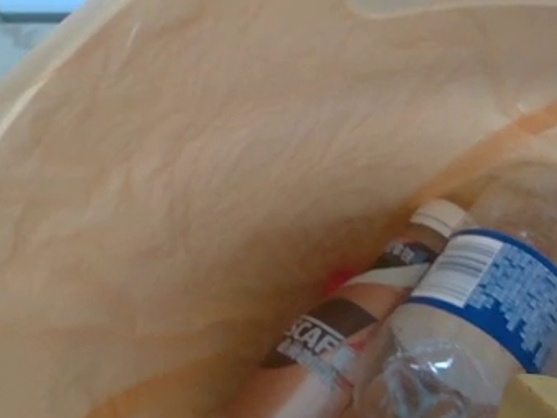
If the blue-labelled bottle located at (484, 310) were shoved sideways into the brown-labelled bottle located at (344, 341), which side of the blue-labelled bottle located at (484, 310) would take the hit, right or left, as the camera sees it?
Left
If every pixel's x is replaced by image width minus x, does the blue-labelled bottle located at (484, 310) then sit to the left or right of the brown-labelled bottle located at (344, 341)?
Left
